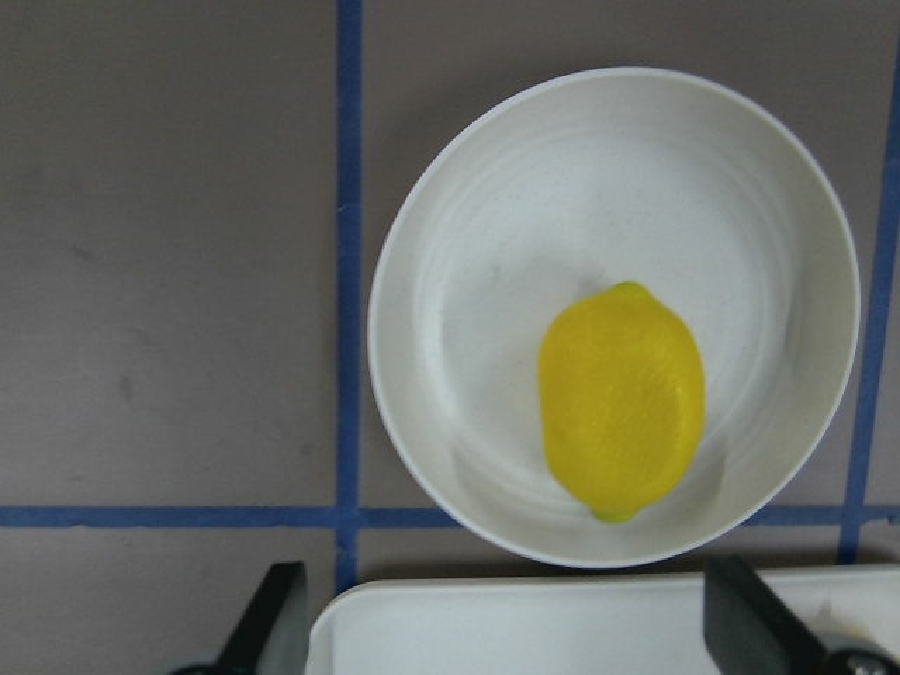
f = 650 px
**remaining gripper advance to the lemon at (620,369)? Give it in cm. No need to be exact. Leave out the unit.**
9

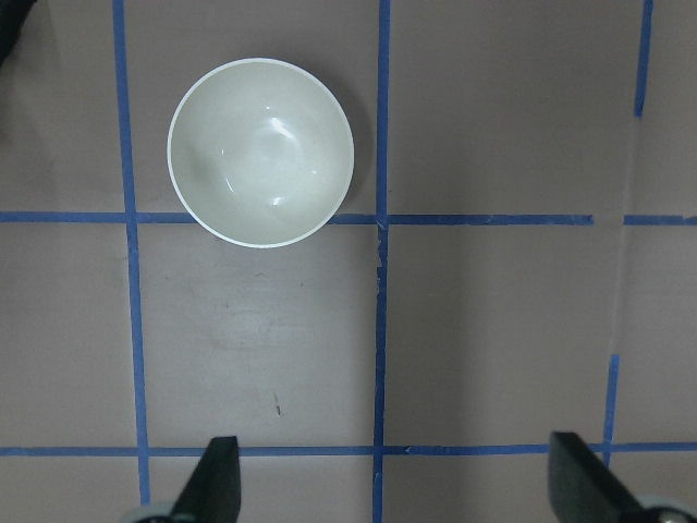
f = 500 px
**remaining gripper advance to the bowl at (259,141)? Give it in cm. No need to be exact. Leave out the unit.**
33

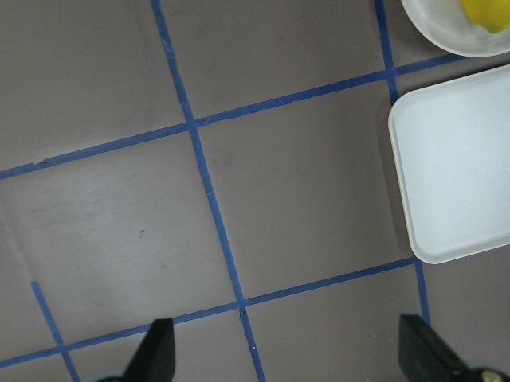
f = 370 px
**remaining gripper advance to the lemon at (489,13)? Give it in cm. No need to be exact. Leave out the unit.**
25

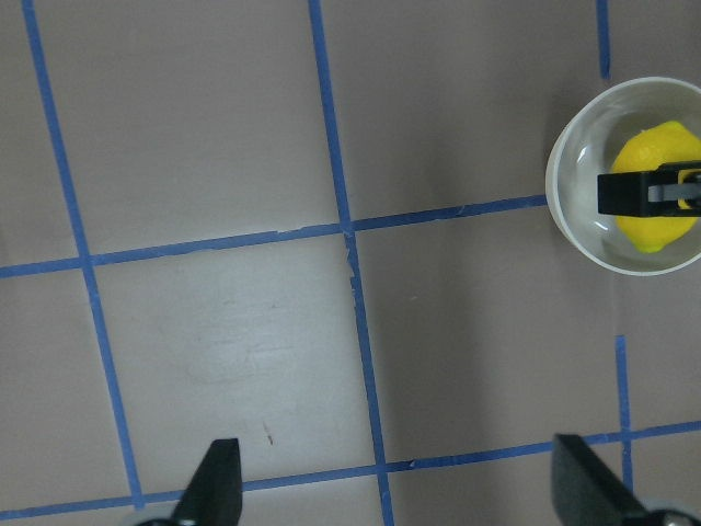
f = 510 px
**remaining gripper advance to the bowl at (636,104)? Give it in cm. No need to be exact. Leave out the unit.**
29

